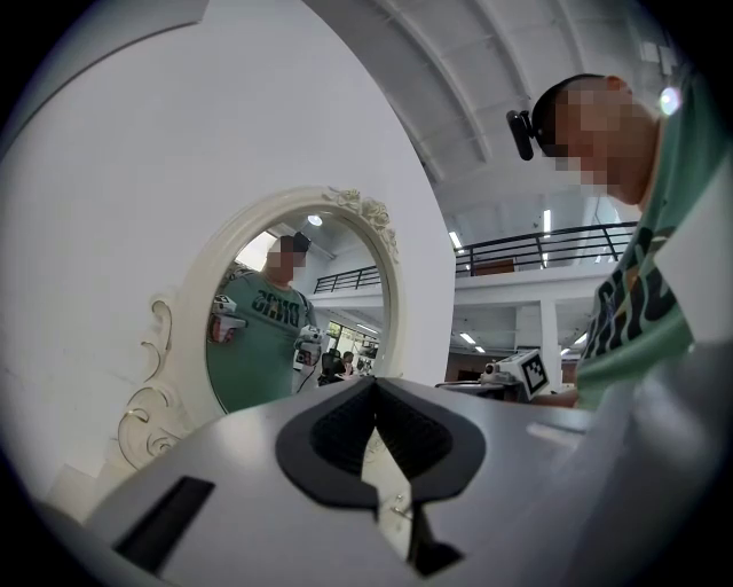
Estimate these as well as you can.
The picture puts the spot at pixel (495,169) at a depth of 3.4 m.
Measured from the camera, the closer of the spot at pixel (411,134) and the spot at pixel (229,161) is the spot at pixel (229,161).
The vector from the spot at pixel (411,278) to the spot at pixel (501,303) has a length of 2.7 m.
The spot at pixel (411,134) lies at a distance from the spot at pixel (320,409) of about 5.3 m.
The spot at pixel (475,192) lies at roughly 3.9 m from the camera.
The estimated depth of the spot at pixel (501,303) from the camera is 2.4 m.
